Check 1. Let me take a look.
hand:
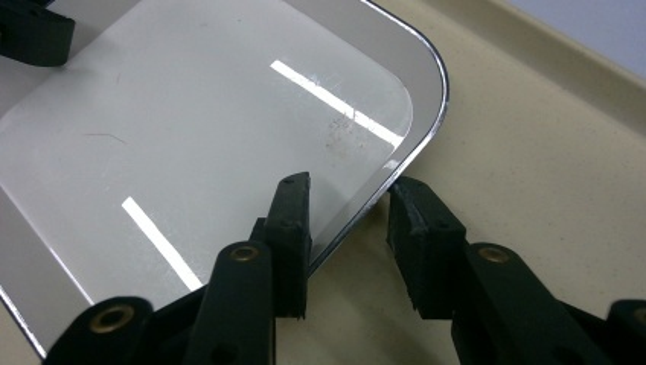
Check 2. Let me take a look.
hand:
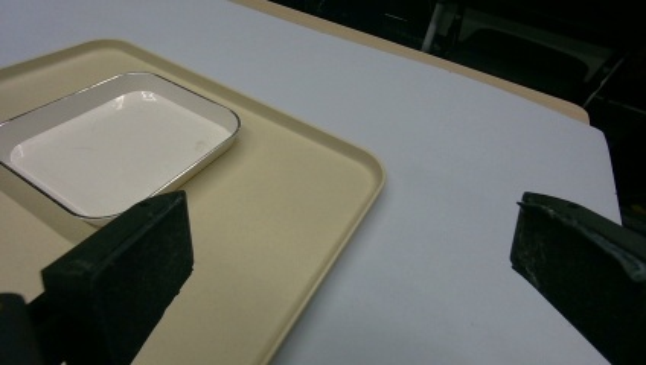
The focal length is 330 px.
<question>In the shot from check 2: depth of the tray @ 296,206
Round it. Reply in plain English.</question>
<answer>The camera is separated from the tray @ 296,206 by 26 cm.</answer>
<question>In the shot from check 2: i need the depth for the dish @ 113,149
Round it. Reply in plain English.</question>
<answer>Seen from the camera, the dish @ 113,149 lies at a depth of 28 cm.</answer>
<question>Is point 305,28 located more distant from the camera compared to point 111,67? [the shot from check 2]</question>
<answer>Yep</answer>
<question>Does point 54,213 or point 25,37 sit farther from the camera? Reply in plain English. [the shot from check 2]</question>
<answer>Of the pair point 54,213 and point 25,37, the one farther out is point 25,37.</answer>
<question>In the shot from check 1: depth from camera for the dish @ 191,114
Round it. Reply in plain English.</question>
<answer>In camera coordinates, the dish @ 191,114 has a depth of 13 cm.</answer>
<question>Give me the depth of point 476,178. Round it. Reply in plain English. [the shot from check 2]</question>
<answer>The camera is separated from point 476,178 by 31 cm.</answer>
